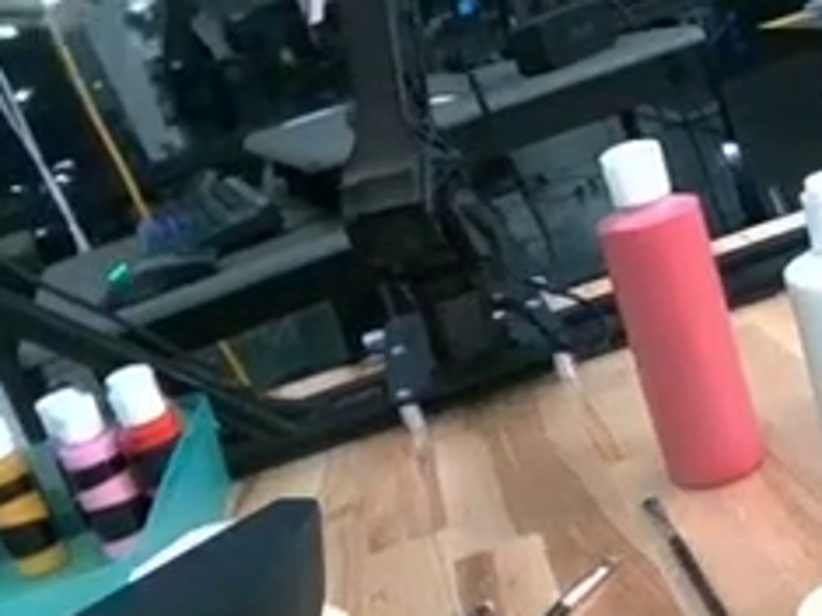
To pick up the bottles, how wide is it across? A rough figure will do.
5 centimeters
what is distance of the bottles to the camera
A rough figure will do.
53 centimeters
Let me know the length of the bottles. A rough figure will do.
17 centimeters
